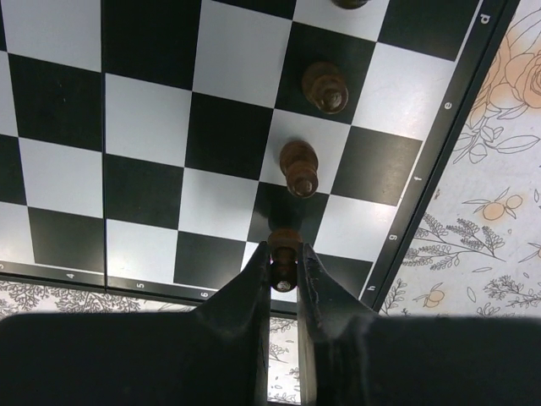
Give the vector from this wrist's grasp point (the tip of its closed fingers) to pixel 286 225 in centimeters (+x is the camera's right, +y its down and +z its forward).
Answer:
(0.1, -1.0, 1.8)

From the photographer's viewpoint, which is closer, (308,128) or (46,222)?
(308,128)

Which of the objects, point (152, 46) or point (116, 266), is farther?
point (116, 266)

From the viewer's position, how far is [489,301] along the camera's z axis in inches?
8.35

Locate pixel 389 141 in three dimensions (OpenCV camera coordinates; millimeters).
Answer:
(49, -25, 148)

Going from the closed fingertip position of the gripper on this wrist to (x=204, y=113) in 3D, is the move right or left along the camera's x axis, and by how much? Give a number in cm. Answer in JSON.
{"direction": "left", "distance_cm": 3.2}

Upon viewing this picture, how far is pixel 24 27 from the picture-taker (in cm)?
12.9

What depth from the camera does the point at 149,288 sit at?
0.605ft

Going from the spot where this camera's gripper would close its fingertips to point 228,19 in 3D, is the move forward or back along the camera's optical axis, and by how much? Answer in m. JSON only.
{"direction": "back", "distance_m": 0.021}

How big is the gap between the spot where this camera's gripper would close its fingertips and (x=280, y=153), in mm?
40

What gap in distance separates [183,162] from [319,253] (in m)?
0.075

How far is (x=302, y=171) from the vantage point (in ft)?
0.423

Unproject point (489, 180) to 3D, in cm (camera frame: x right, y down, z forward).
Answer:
(10.9, -1.1, 17.5)

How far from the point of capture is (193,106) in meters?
0.142

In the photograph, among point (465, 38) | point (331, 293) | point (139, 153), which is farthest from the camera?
point (139, 153)

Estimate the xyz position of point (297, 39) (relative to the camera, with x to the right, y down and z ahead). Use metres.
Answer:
(0.010, -0.058, 0.131)

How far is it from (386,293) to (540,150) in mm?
102

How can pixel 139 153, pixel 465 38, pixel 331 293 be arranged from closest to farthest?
pixel 331 293 < pixel 465 38 < pixel 139 153

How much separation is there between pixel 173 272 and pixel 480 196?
0.517 ft

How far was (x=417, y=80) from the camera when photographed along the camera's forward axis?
13.7 centimetres

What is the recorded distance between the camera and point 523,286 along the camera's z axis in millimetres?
207

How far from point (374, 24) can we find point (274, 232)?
0.089 m

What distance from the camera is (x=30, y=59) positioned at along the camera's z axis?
0.439ft

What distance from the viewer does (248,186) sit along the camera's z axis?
15.8cm

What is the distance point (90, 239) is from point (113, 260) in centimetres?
1.4

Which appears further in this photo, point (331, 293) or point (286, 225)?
point (286, 225)

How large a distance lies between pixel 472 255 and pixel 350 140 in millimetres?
107
